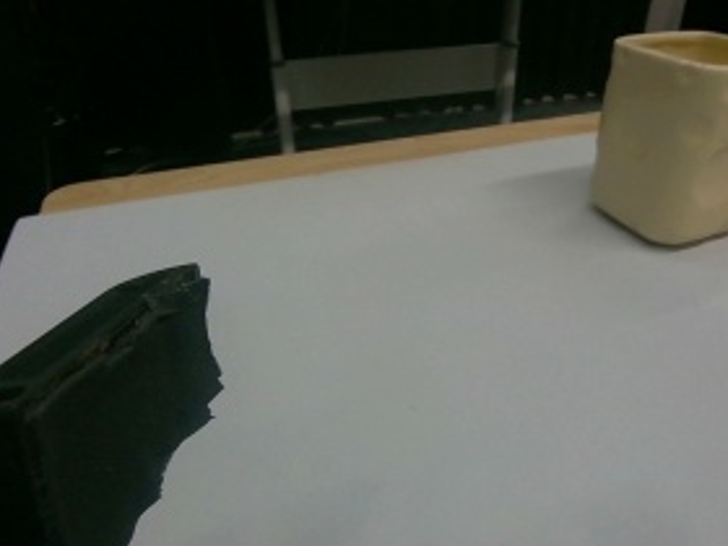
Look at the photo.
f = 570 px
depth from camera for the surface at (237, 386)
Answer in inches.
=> Approximately 10.1 inches.
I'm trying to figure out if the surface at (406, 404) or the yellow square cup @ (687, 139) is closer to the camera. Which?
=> The closer one is the surface at (406, 404).
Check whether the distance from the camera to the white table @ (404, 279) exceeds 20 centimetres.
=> Yes
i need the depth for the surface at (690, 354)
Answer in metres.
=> Around 0.252 metres.
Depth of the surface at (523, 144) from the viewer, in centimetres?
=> About 47.8 centimetres from the camera.
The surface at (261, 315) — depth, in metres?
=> Roughly 0.298 metres from the viewpoint.
